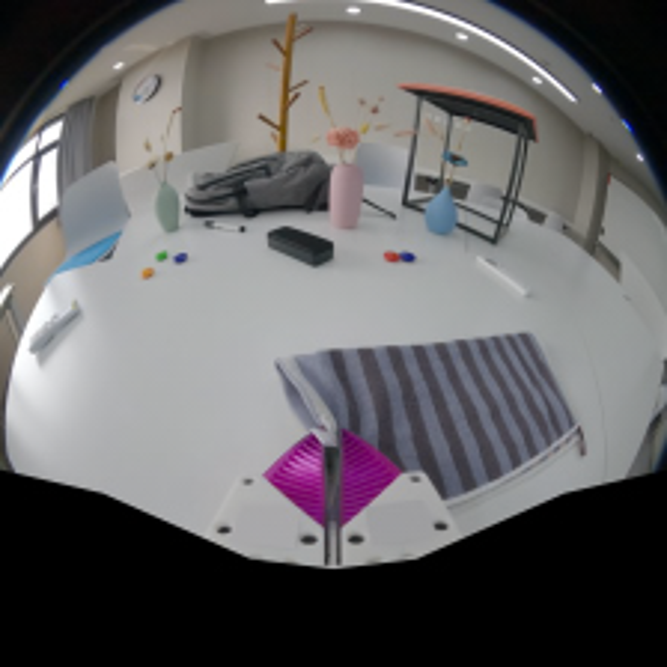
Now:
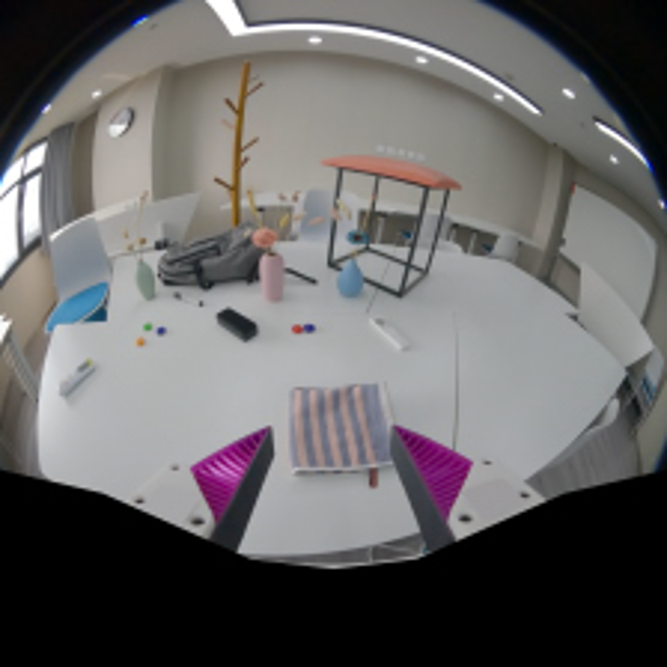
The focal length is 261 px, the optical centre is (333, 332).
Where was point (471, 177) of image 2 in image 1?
hidden
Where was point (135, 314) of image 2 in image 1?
[150, 246]
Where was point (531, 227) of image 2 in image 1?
[572, 213]
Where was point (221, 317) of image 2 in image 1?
[277, 234]
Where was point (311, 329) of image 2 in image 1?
[409, 258]
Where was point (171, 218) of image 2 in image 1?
[203, 168]
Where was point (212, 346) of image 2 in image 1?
[261, 272]
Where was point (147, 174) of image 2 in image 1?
[176, 135]
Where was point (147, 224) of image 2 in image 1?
[176, 176]
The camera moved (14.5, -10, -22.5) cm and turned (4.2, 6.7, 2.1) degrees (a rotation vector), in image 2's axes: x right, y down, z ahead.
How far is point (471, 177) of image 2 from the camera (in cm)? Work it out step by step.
Same point in image 1: hidden, so can't triangulate
Estimated depth ~ 252.0 cm
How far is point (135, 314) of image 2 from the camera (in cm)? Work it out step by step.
Same point in image 1: (150, 246)
Lens distortion: too large to triangulate
Estimated depth ~ 69.2 cm
